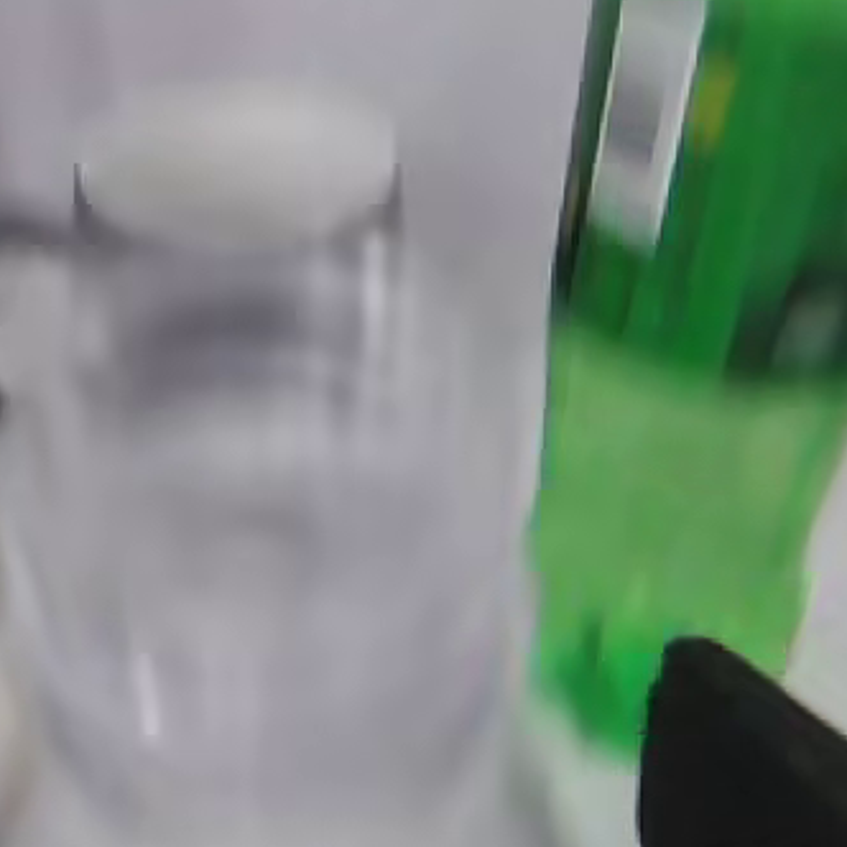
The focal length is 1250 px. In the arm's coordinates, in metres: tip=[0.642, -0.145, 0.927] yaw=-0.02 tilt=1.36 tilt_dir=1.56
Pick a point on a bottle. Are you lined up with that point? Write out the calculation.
Bottle: pixel (248, 559)
Where the gripper would land, going straight down: below the picture
Error right in the picture ≈ -0.013 m
Error up in the picture ≈ 0.155 m
Picture right, in the arm's axes = (cos(yaw), sin(yaw)) = (cos(-0.02), sin(-0.02)) = (1.000, -0.020)
Picture up, in the arm's axes = (-sin(yaw), cos(yaw)) = (0.020, 1.000)
Move = error right × picture right + error up × picture up = -0.013 × (1.000, -0.020) + 0.155 × (0.020, 1.000) = (-0.010, 0.155) m
Target = tip + move = (0.642, -0.145) + (-0.010, 0.155) = (0.632, 0.010) m
Length of the move = √((-0.010)² + 0.155²) = 0.155 m
Lined up (within 0.02 m)? 0.155 ≥ 0.02, so no
